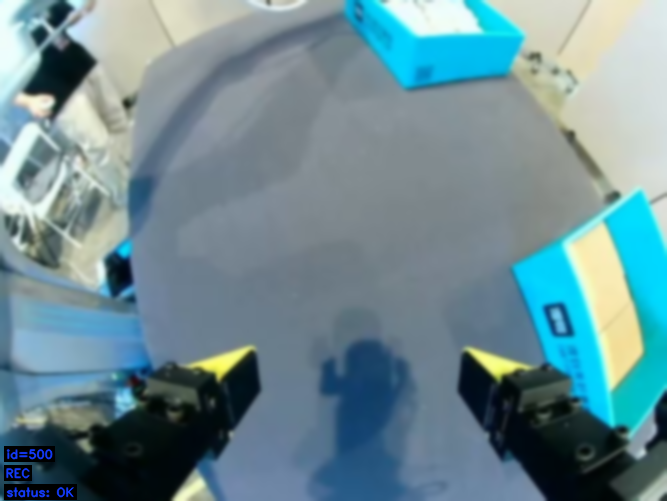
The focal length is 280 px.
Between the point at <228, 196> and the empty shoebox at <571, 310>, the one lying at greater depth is the point at <228, 196>.
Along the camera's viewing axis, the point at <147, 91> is 0.603 meters out.
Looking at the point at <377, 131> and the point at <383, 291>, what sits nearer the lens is the point at <383, 291>.
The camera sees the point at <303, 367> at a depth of 0.391 meters.
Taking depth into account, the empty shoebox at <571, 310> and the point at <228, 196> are 0.570 meters apart.
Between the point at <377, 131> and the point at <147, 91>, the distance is 0.695 meters.
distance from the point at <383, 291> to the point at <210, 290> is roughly 0.278 meters
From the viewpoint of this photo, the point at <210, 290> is 0.433 meters away.
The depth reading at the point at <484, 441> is 0.330 meters.
